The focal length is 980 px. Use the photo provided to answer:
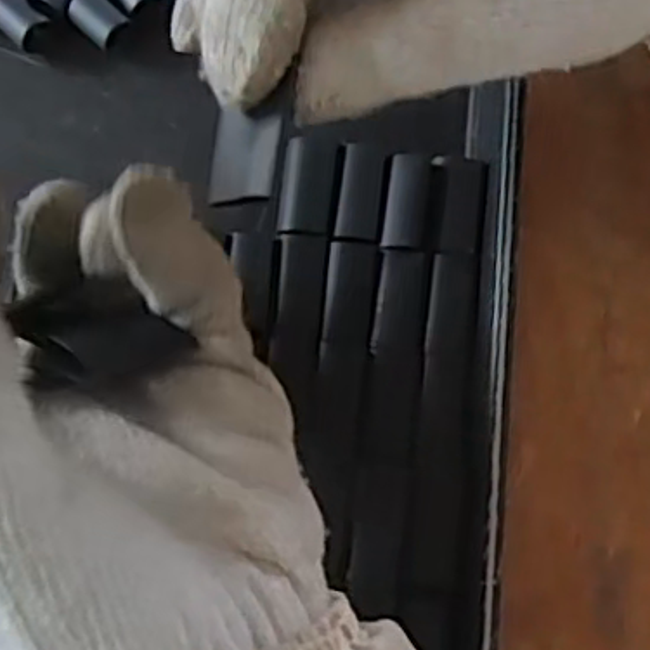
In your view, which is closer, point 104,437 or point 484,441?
point 104,437

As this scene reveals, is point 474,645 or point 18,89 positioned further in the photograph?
point 18,89

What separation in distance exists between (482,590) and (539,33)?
142mm

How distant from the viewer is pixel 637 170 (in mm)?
314

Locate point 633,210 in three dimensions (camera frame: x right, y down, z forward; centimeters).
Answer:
(9.8, -3.7, 31.2)

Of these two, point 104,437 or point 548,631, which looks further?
point 548,631

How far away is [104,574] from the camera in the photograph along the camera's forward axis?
18.7 centimetres

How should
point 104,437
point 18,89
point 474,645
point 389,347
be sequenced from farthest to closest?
point 18,89 → point 389,347 → point 474,645 → point 104,437

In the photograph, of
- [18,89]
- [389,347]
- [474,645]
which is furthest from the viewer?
[18,89]

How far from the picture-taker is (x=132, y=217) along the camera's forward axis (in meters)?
0.216

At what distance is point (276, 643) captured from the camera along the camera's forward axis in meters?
0.203

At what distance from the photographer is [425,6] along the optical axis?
20.1 centimetres

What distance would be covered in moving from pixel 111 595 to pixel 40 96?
0.198m

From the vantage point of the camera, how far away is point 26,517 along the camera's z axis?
7.10 inches

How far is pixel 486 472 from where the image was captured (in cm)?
27.4

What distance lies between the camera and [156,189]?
0.723 feet

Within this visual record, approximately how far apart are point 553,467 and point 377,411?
0.056m

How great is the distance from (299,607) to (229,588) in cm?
1.5

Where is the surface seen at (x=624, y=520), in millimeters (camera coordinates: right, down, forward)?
(86, 55, 288)

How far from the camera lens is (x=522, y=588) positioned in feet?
0.932

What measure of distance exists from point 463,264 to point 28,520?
0.514 feet

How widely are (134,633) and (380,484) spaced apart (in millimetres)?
108

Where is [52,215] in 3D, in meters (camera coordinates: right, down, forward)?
(-0.069, -0.028, 0.246)
